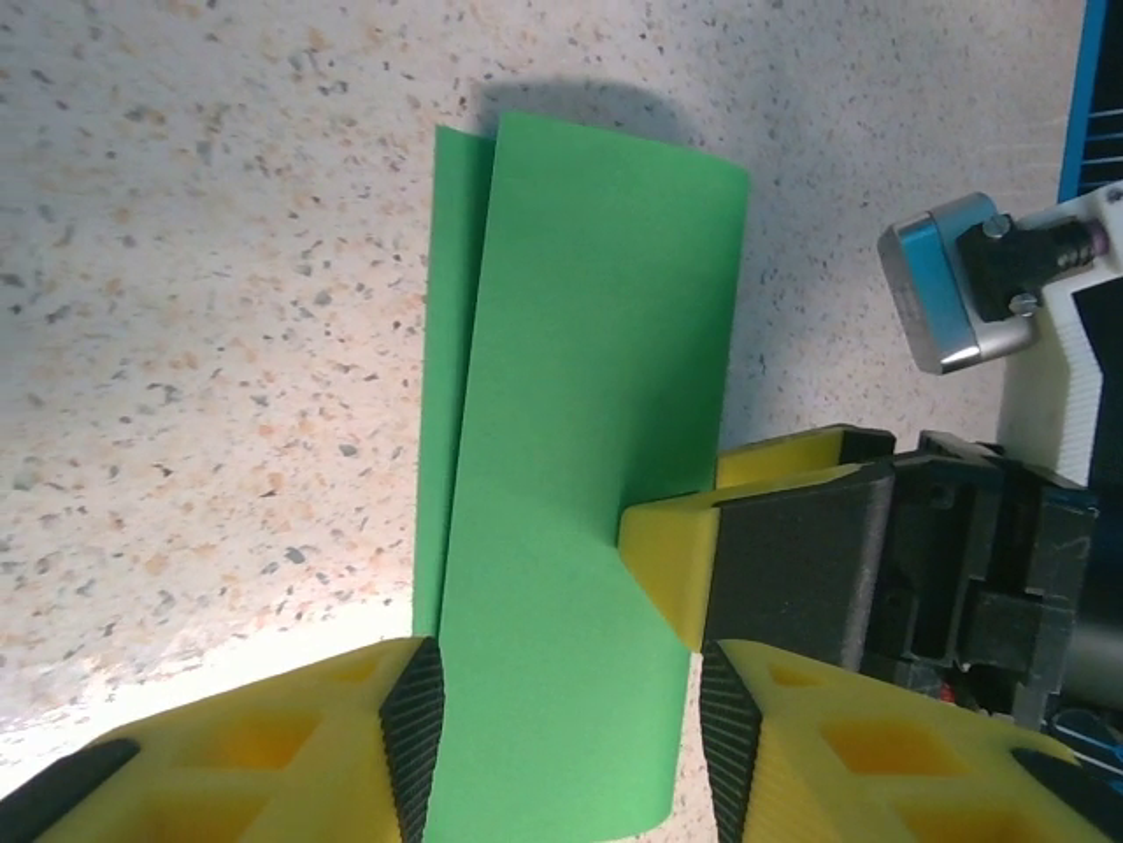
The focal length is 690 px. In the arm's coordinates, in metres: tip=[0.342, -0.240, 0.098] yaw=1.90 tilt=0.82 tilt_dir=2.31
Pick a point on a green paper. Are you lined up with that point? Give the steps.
Green paper: pixel (615, 229)
Going straight down, the gripper lands at: (306, 523)
Error right in the picture ≈ 0.081 m
Error up in the picture ≈ 0.068 m
Picture right, in the arm's axes = (cos(yaw), sin(yaw)) = (cos(1.90), sin(1.90)) = (-0.323, 0.946)
Picture up, in the arm's axes = (-sin(yaw), cos(yaw)) = (-0.946, -0.323)
Move = error right × picture right + error up × picture up = 0.081 × (-0.323, 0.946) + 0.068 × (-0.946, -0.323) = (-0.090, 0.055) m
Goal = tip + move = (0.342, -0.240) + (-0.090, 0.055) = (0.252, -0.185) m
Distance to move = √((-0.090)² + 0.055²) = 0.105 m
Lined up (within 0.02 m)? 0.105 ≥ 0.02, so no
